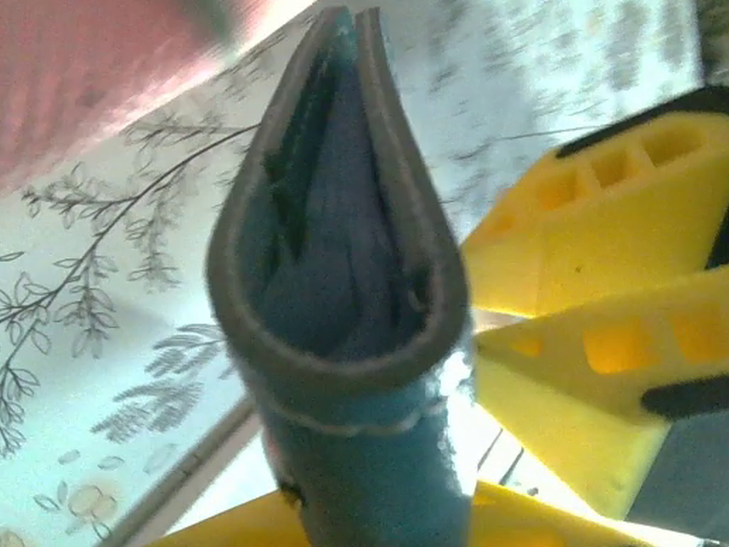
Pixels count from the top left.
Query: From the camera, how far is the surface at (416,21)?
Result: 23.5 cm.
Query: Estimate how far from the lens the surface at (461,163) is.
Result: 26.4 cm.
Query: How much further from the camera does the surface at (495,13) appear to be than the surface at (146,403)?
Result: 10.1 cm.
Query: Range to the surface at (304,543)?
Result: 7.0 cm.
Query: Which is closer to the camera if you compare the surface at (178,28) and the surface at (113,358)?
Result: The surface at (178,28).
